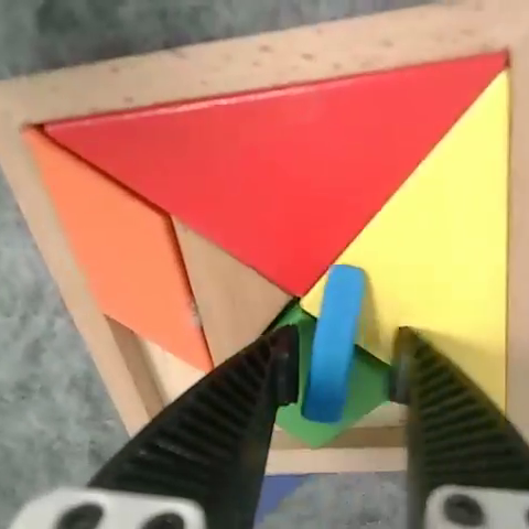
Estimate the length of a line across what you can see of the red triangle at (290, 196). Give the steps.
Physical size: about 4.7 cm
Edge pixels: (274, 89), (305, 292)
Size in pixels = sqrt((305 - 274)^2 + (292 - 89)^2) = 205 px
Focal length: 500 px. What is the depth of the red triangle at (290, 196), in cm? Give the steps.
Depth = focal length * physical size / size in pixels = 500 * 4.7 / 205 = 11.5 cm
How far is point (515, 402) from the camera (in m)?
0.137
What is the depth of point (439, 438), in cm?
8.9
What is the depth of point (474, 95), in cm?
9.8
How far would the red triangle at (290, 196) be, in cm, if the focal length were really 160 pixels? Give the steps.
Depth = focal length * physical size / size in pixels = 160 * 4.7 / 205 = 3.7 cm
